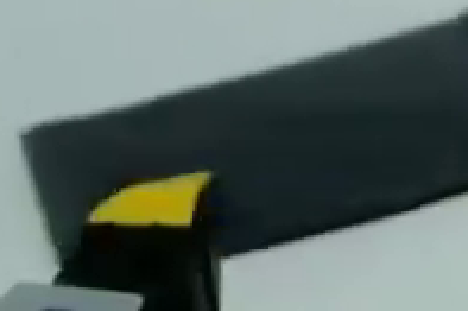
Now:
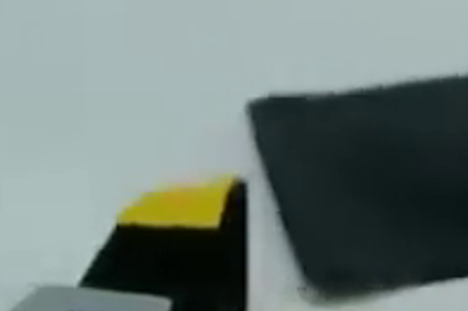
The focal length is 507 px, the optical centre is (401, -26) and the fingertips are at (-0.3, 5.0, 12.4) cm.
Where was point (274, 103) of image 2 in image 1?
[44, 129]
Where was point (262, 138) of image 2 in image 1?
[34, 162]
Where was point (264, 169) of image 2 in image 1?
[36, 188]
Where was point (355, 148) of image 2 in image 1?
[109, 161]
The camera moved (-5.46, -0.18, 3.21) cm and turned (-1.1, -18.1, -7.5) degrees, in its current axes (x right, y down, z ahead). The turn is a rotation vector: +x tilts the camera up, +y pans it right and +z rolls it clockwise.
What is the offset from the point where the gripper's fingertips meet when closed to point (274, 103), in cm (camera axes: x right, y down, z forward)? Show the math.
Same point in image 1: (44, 129)
Lens distortion: too large to triangulate
Estimated depth ~ 19.9 cm
Right of the camera ~ -5.2 cm
Down from the camera ~ 5.3 cm
Offset = (right, down, depth) - fingertips = (-5.2, 5.3, 19.9) - (-0.3, 5.0, 12.4) = (-4.9, 0.3, 7.5) cm
Between the fingers? no
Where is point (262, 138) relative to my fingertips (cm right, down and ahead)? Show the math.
Same point in image 1: (34, 162)
Lens distortion: too large to triangulate
Estimated depth ~ 18.2 cm
Right of the camera ~ -5.3 cm
Down from the camera ~ 6.3 cm
Offset = (right, down, depth) - fingertips = (-5.3, 6.3, 18.2) - (-0.3, 5.0, 12.4) = (-5.0, 1.3, 5.8) cm
Between the fingers? no
